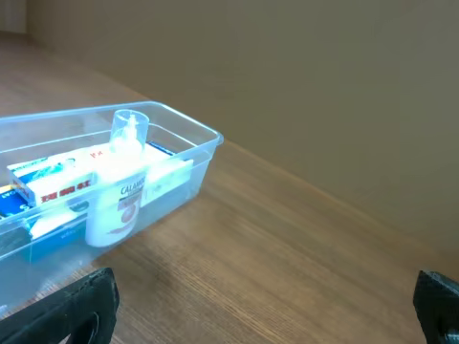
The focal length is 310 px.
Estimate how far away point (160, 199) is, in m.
0.36
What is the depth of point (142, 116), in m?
0.33
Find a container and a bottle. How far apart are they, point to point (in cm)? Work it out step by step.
Container: pixel (27, 262), depth ≈ 23.1 cm
Bottle: pixel (120, 170), depth ≈ 29.9 cm
Offset in the image plane ≈ 7.9 cm
Depth offset = 29.9 - 23.1 = 6.8 cm
Total distance = √(offset in the image plane² + depth offset²) = √(7.9² + 6.8²) = 10.4 cm
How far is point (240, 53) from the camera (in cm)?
62.4
